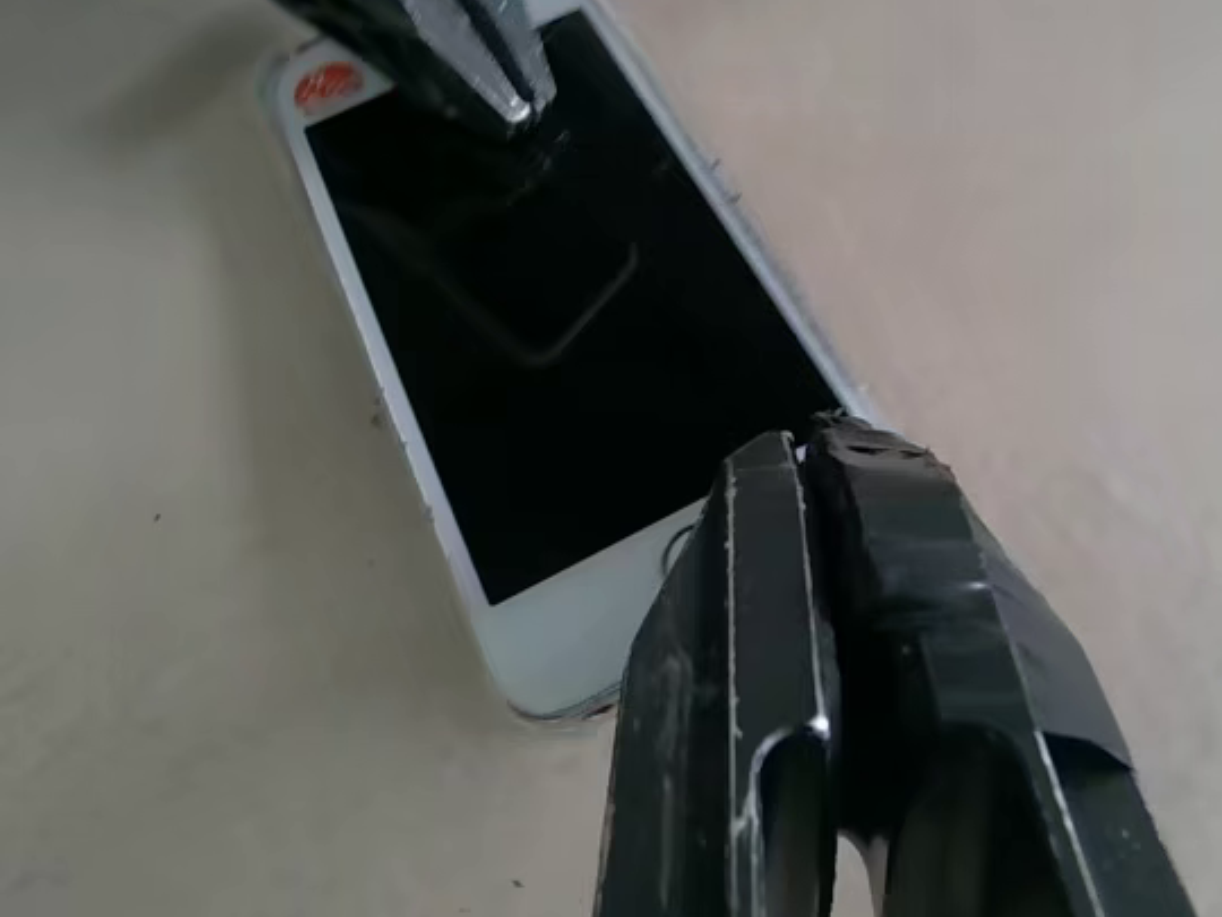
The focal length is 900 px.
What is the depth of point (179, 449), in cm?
13.8
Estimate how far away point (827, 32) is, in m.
0.164
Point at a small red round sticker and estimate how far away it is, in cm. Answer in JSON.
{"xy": [333, 80], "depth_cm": 15.7}
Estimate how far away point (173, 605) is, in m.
0.129
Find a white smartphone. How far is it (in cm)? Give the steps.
Location: (580, 329)
Endpoints: (385, 405), (759, 244)
Size in the image = sqrt((759 - 385)^2 + (405 - 244)^2) = 407 px
Real size ≈ 6.1 cm
Distance = focal length * real size / size in the image = 900 * 6.1 / 407 = 13.5 cm
